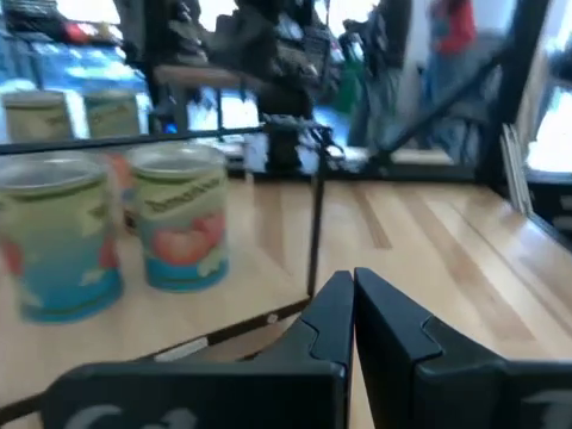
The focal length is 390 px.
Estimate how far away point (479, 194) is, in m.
0.639
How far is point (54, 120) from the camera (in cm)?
42.0
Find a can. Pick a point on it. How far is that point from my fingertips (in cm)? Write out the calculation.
Where the fingertips would meet: at (350, 286), depth ~ 11.0 cm
Can: at (44, 190), depth ~ 21.6 cm
Ahead = object depth - fingertip depth = 21.6 - 11.0 = 10.6 cm
Right of the fingertips ~ -16.2 cm
Down from the fingertips ~ -3.5 cm
Total distance = sqrt(ahead**2 + right**2 + down**2) = sqrt(10.6**2 + (-16.2)**2 + (-3.5)**2) = 19.7 cm
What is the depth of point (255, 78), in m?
0.409
